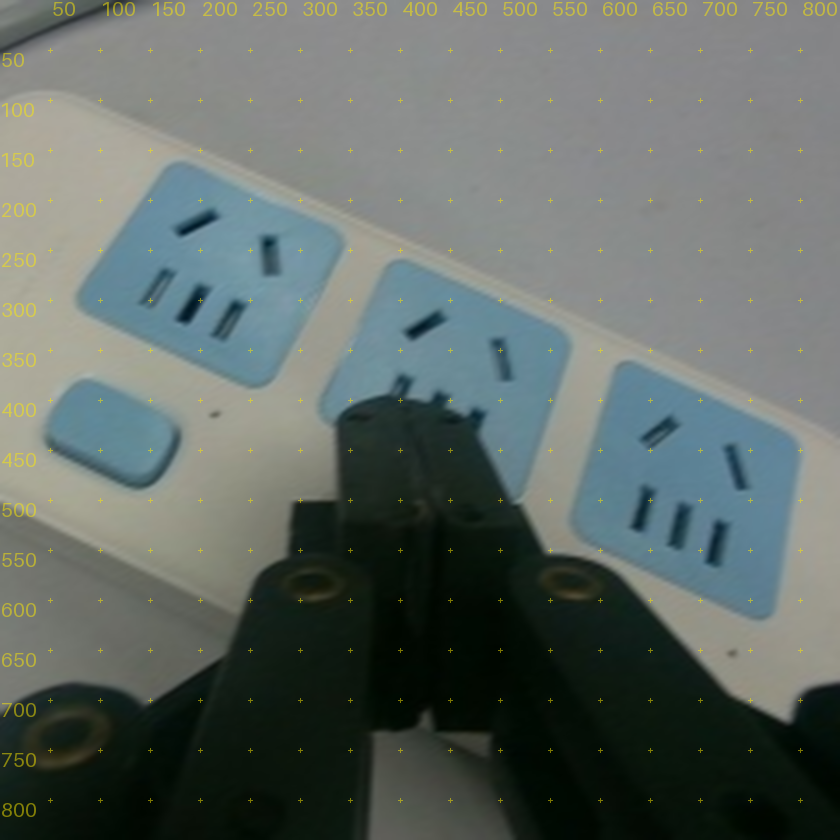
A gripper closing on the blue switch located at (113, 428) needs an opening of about 1.1 cm.
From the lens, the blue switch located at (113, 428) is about 11.0 cm away.
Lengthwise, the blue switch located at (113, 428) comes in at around 1.9 cm.
